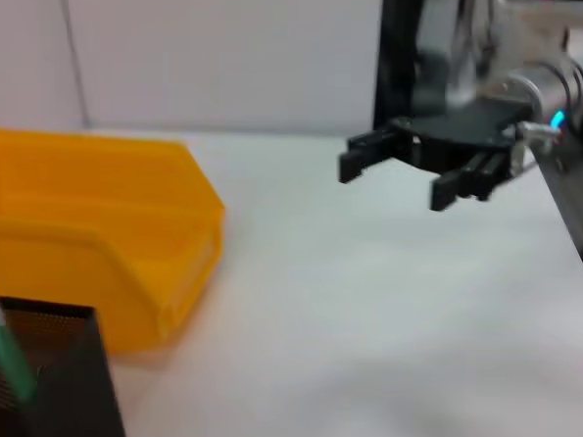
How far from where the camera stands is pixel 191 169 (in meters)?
0.487

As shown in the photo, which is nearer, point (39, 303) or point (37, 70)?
point (39, 303)

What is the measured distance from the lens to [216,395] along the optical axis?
405mm

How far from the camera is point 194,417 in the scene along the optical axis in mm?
389

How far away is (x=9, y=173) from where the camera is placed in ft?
1.695

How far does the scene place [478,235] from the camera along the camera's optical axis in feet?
1.892

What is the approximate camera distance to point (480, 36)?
230.3 cm

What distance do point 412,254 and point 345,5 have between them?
340mm

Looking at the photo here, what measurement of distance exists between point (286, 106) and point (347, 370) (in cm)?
45.5

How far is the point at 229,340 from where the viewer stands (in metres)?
0.452

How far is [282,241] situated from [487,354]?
215 mm

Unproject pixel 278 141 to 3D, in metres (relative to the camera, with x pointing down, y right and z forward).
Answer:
(-0.101, -0.017, 0.781)

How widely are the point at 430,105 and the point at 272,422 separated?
2.759ft

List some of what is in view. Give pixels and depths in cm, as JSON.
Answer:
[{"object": "pen holder", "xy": [44, 381], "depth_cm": 27.5}, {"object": "trash can", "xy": [93, 234], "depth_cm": 36.8}]

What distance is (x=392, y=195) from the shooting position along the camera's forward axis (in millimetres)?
648

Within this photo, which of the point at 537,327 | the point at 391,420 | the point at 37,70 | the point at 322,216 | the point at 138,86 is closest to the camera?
the point at 391,420

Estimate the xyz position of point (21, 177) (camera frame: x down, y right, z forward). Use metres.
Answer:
(-0.035, -0.233, 0.516)

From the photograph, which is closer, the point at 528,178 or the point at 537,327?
the point at 537,327
